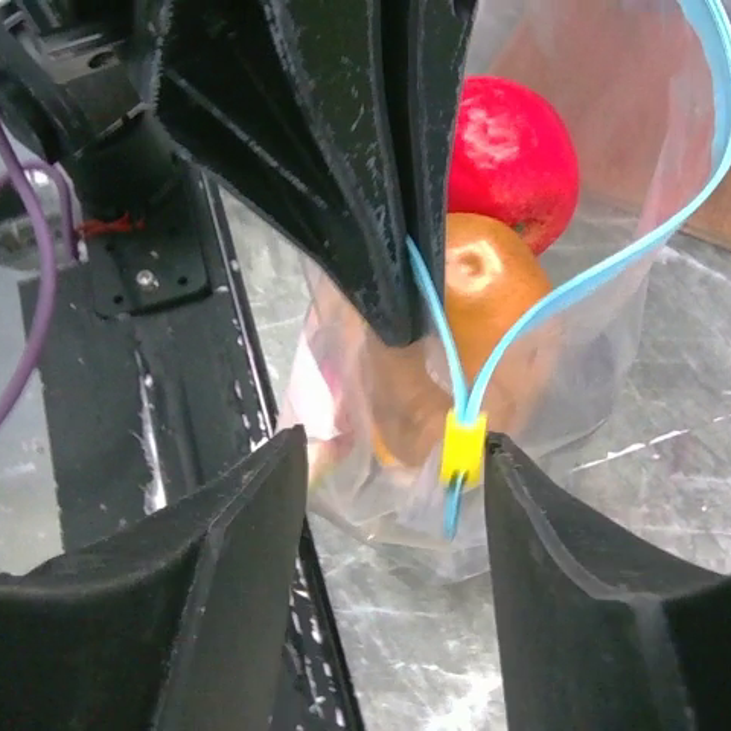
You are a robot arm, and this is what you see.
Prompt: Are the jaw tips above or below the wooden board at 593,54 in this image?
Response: Below

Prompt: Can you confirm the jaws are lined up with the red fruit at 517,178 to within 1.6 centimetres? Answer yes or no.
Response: No

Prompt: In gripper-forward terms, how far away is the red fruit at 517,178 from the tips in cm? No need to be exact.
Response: 11

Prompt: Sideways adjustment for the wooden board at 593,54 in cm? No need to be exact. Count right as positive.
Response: 13

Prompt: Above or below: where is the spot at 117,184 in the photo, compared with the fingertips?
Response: Above

